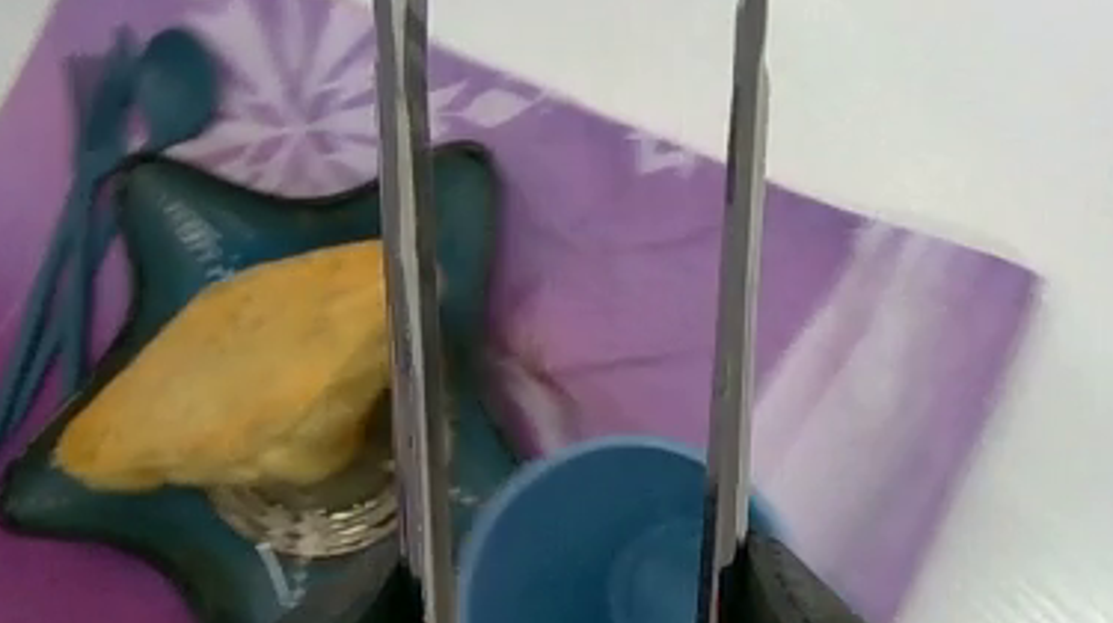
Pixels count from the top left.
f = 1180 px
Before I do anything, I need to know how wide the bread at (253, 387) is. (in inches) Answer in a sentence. I'd estimate 2.7 inches.
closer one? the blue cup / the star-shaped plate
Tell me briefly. Should be the blue cup.
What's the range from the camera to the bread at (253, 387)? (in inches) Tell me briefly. 14.9 inches from the camera.
